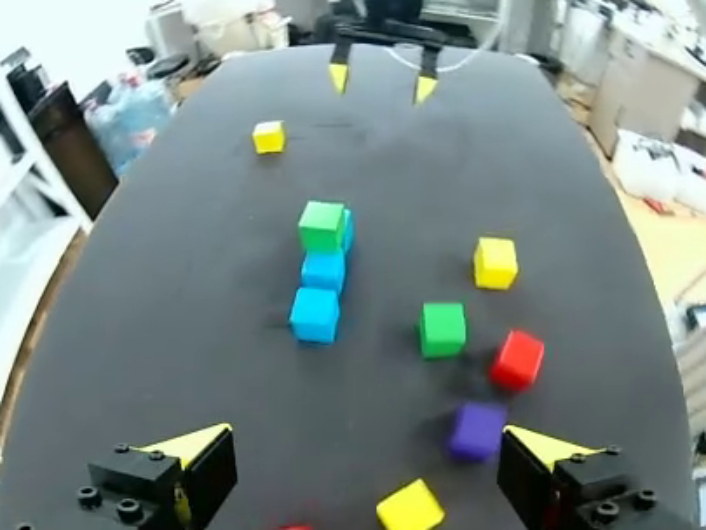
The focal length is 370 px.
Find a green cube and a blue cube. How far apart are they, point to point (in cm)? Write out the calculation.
Green cube: pixel (443, 319), depth ≈ 26.5 cm
Blue cube: pixel (316, 311), depth ≈ 27.2 cm
Difference across the image ≈ 9.4 cm
Depth difference = 27.2 - 26.5 = 0.7 cm
Total distance = √(difference across the image² + depth difference²) = √(9.4² + 0.7²) = 9.4 cm
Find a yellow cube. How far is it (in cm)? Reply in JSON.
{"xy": [408, 511], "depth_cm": 19.4}
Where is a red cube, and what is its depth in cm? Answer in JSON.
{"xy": [516, 366], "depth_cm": 24.3}
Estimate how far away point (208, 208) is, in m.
0.38
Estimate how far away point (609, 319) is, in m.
0.29
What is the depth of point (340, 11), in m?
1.83
